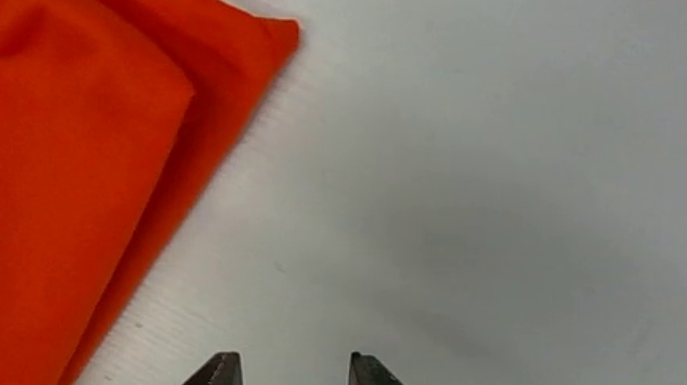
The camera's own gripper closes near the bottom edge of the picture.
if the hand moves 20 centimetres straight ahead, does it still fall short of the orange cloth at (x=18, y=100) No
